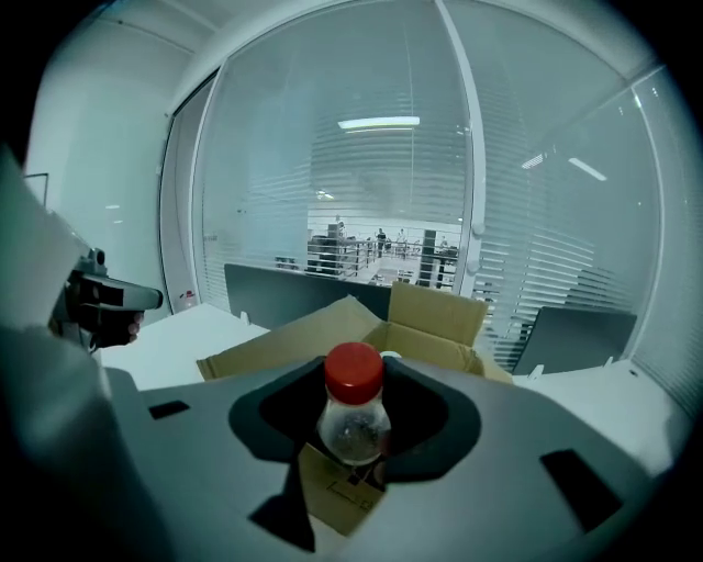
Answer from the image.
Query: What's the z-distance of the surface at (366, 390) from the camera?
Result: From the lens, the surface at (366, 390) is about 81 mm away.
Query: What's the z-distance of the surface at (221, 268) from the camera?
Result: From the lens, the surface at (221, 268) is about 703 mm away.
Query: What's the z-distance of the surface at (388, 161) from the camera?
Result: From the lens, the surface at (388, 161) is about 408 mm away.
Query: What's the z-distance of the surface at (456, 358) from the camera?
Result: From the lens, the surface at (456, 358) is about 263 mm away.
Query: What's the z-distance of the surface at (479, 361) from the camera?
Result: From the lens, the surface at (479, 361) is about 219 mm away.
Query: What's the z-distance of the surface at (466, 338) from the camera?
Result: From the lens, the surface at (466, 338) is about 249 mm away.
